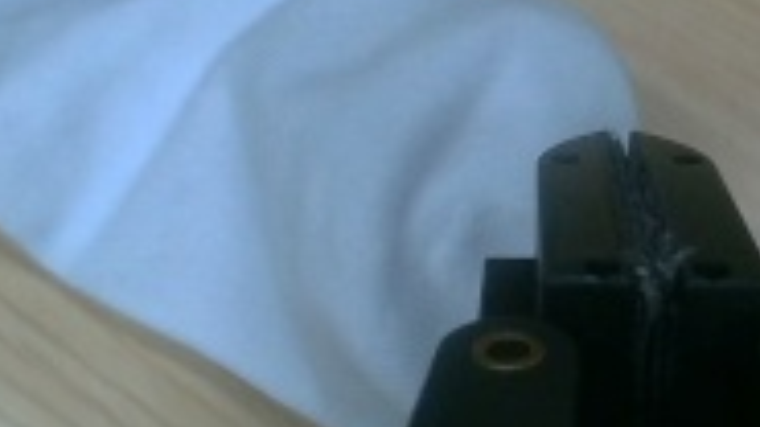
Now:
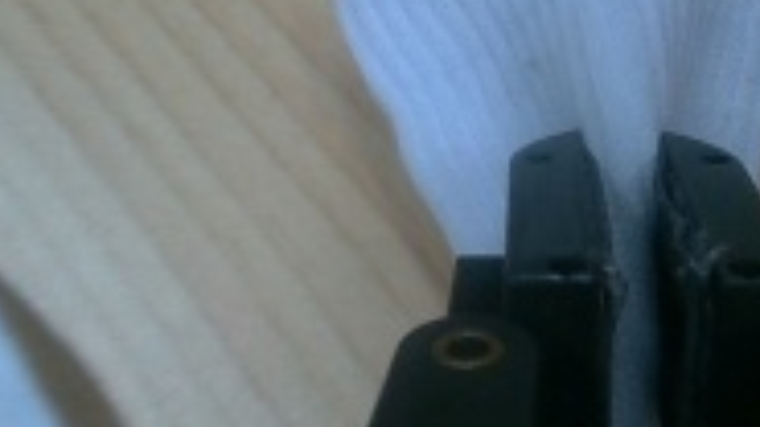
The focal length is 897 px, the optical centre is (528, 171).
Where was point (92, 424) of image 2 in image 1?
out of view
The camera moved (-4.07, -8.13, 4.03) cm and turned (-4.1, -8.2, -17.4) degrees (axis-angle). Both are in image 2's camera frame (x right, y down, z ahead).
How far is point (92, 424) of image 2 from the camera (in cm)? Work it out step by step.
Match in image 1: out of view, so can't triangulate
Depth ≈ 12.3 cm
